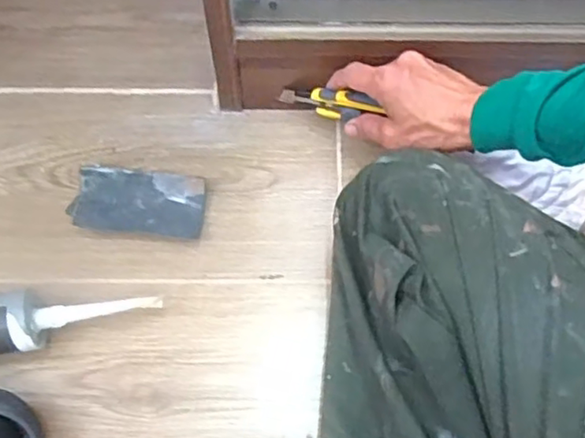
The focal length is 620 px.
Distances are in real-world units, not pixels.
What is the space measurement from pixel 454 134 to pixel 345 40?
0.126 metres

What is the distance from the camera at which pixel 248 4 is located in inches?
21.53

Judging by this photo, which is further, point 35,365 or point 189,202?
point 189,202

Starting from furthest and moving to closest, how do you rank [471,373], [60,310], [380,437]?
[60,310], [380,437], [471,373]

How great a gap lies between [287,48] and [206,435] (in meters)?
0.334

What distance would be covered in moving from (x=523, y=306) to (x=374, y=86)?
0.219 meters

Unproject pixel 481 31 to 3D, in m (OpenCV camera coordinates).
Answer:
(0.160, -0.157, 0.550)

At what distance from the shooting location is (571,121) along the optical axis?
17.19 inches

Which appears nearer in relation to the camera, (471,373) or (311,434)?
(471,373)

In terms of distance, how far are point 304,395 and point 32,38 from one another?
1.499 feet

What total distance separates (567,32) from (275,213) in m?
0.294

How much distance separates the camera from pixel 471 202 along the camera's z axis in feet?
1.453

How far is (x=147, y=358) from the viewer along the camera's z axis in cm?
52.5

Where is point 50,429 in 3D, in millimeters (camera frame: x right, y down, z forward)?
(-200, 175, 497)

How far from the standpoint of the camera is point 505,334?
40.2 centimetres

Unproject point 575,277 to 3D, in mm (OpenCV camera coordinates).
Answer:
(190, 40, 415)

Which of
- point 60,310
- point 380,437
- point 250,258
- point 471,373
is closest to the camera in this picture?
point 471,373

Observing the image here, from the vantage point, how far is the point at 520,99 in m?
0.461

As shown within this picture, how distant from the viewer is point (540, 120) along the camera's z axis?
0.456 m

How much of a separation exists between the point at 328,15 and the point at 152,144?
202 mm

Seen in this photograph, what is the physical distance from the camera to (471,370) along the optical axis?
0.400 metres

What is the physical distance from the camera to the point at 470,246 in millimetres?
426

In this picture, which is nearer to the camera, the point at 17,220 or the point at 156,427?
the point at 156,427
